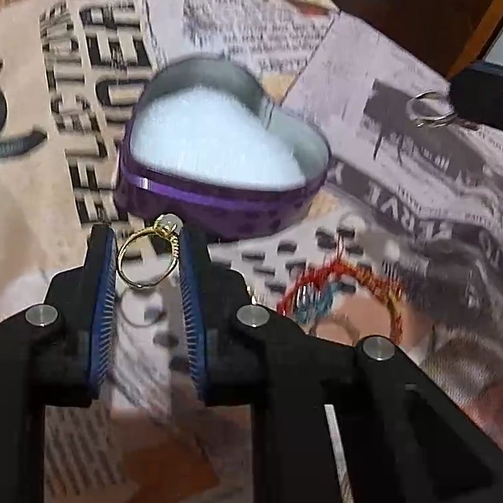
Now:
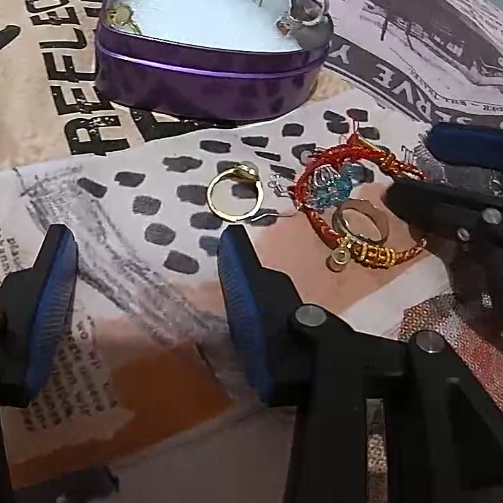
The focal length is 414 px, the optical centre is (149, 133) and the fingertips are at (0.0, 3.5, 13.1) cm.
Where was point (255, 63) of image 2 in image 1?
[261, 195]
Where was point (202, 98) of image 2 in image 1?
[210, 220]
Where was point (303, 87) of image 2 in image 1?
[301, 209]
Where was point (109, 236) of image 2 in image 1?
[122, 339]
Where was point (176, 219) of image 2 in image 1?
[180, 328]
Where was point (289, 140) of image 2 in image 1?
[283, 256]
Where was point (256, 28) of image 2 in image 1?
[262, 156]
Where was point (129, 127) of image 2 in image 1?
[143, 240]
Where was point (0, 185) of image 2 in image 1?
[27, 288]
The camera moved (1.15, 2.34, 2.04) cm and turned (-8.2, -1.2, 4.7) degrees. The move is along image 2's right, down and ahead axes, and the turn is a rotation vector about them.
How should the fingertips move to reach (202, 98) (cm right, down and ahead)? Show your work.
Same point in image 1: (210, 220)
Lens distortion: small
With the camera's turn undone = (210, 220) rotated by (8.2, 1.2, -4.7) degrees = (222, 154)
Shift in y = 154 − 98 = 56 px
Pixels from centre = 154 − 133 = 21 px
Depth = (focal length × move down − pixels from centre × move ahead) / shift = (414 × 2.34 − 21 × 2.04) / 56 = (968.76 − 42.84) / 56 = 925.92 / 56 = 16.5 cm
Right of the camera = (x − centre x) × depth / focal length = (202 − 149) × 16.5 / 414 = 2.1 cm
Down from the camera = (y − centre y) × depth / focal length = (98 − 133) × 16.5 / 414 = -1.4 cm
From the fingertips = (right, down, depth) − fingertips = (2.1, -1.4, 16.5) − (0.0, 3.5, 13.1) = (2.1, -4.9, 3.4) cm
Would the fingertips close on that exact spot? no
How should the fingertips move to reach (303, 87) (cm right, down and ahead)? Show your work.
Same point in image 1: (301, 209)
Lens distortion: too large to triangulate
Depth by eye ≈ 16.1 cm
Right of the camera ≈ 6.3 cm
Down from the camera ≈ -1.9 cm
From the fingertips = (right, down, depth) − fingertips = (6.3, -1.9, 16.1) − (0.0, 3.5, 13.1) = (6.3, -5.4, 3.0) cm
Would the fingertips close on that exact spot? no
